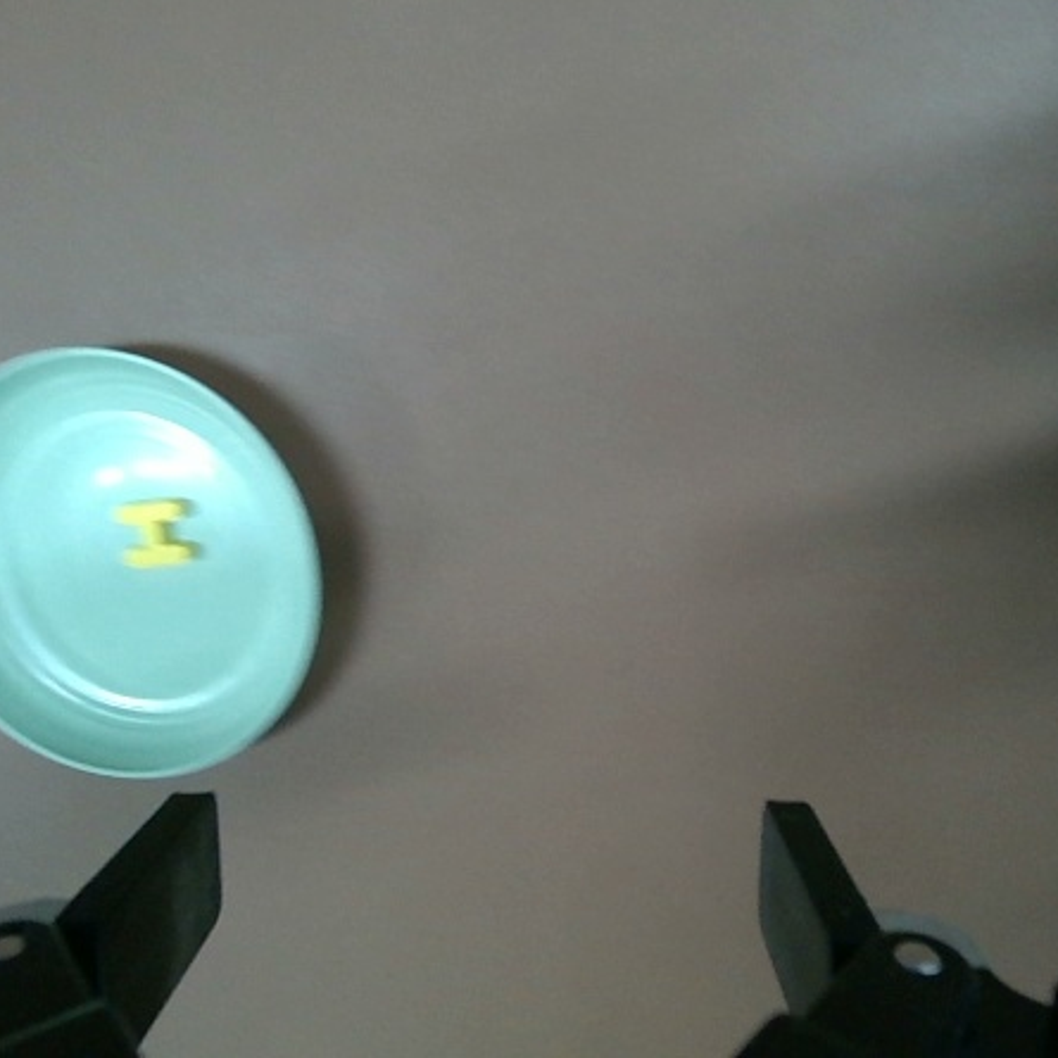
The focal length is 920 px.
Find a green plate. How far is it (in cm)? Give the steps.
Pixel: (110, 564)
Opposite edges: (110, 350), (110, 773)
Apparent size = 773 - 350 = 423 px
Actual size ≈ 19.8 cm
Distance from the camera = focal length * actual size / apparent size = 920 * 19.8 / 423 = 43.1 cm
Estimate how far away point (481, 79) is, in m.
0.380
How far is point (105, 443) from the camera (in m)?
0.422
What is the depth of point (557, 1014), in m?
0.456
